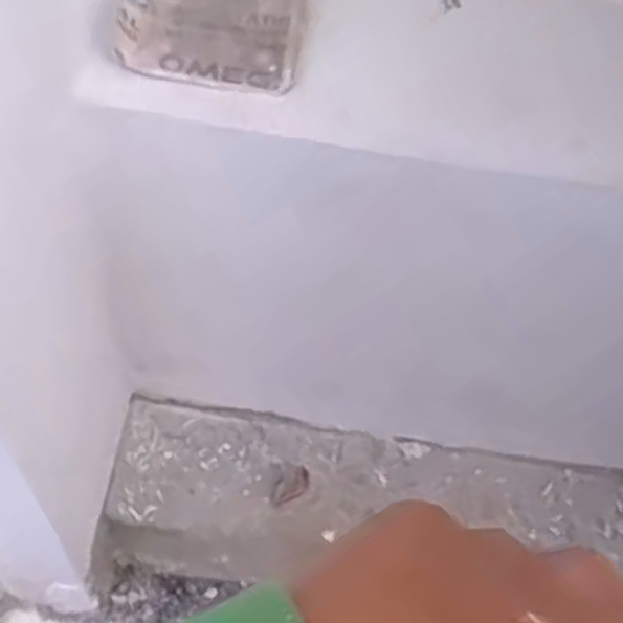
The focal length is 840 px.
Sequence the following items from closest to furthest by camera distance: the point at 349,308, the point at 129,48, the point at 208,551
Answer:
the point at 129,48, the point at 349,308, the point at 208,551

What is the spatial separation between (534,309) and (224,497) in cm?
34.7

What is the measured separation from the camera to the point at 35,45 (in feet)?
1.755

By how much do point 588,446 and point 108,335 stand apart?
479 mm

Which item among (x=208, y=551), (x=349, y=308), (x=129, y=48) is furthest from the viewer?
(x=208, y=551)

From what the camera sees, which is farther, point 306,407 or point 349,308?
point 306,407

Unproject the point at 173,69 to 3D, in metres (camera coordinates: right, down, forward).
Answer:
(-0.091, -0.158, 0.555)

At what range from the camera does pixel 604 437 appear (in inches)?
32.22

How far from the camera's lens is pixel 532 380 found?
30.92 inches

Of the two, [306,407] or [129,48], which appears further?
[306,407]

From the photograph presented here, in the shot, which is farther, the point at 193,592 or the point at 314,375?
the point at 193,592

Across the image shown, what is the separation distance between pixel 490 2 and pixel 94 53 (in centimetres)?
28.8

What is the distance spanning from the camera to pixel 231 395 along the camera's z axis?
83.4 cm

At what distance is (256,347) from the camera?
797mm

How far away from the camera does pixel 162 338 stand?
2.540ft

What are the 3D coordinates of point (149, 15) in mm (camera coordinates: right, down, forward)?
(-113, -205, 589)

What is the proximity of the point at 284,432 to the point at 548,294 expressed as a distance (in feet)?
1.028

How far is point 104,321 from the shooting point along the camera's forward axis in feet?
2.326

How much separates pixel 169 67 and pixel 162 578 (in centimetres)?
57.4

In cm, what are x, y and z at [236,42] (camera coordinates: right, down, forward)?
(-5.2, -18.5, 58.5)

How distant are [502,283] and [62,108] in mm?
368

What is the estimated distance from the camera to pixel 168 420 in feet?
2.830

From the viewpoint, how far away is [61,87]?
1.790 ft
